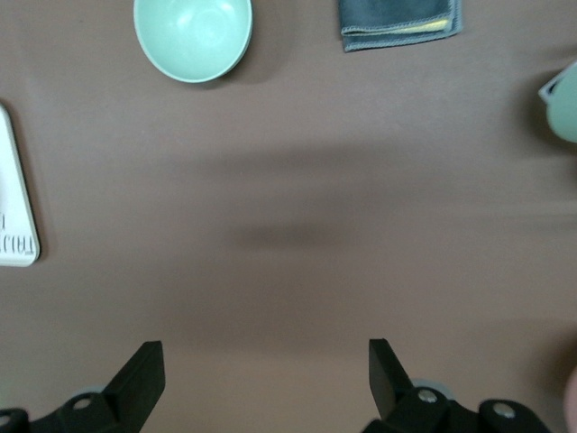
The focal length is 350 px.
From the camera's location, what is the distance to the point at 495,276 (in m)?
0.427

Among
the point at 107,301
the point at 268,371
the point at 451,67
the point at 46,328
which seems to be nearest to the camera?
the point at 451,67

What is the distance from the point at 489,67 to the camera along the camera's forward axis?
37.4cm

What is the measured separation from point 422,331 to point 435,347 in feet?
0.097

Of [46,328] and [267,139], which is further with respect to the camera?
[46,328]

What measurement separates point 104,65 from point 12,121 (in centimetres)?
18.7

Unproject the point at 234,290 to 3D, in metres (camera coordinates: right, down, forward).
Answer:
(-0.082, 0.107, 0.513)

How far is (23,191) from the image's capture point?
0.541m

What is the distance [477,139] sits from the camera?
0.394 m

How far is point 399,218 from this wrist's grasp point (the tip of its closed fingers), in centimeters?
31.4

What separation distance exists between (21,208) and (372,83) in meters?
0.568

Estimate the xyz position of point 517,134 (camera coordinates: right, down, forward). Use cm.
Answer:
(25.2, -9.2, 38.4)

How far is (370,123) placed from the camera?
0.414 metres

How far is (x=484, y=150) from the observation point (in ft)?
1.295

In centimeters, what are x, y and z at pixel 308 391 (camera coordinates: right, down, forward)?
(2.8, 26.5, 52.9)

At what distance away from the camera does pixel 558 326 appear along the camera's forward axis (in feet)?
1.395

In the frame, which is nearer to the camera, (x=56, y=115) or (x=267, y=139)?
(x=267, y=139)

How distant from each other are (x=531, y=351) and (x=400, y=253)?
208 mm

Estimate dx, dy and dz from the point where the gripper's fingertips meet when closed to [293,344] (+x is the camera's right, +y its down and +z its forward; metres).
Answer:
(0.015, 0.126, 0.350)

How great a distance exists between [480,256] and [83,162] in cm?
56.4

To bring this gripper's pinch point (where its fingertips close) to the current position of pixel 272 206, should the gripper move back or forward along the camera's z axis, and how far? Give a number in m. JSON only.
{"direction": "forward", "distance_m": 0.303}

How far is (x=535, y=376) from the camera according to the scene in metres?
0.447

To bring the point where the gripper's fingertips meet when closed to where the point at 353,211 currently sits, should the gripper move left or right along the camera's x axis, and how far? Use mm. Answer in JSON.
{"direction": "right", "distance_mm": 91}

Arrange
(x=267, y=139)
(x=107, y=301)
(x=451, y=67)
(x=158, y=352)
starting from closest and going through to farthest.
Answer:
(x=158, y=352) → (x=451, y=67) → (x=267, y=139) → (x=107, y=301)

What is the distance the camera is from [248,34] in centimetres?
36.9

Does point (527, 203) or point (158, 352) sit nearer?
point (158, 352)

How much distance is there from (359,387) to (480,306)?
20.7 centimetres
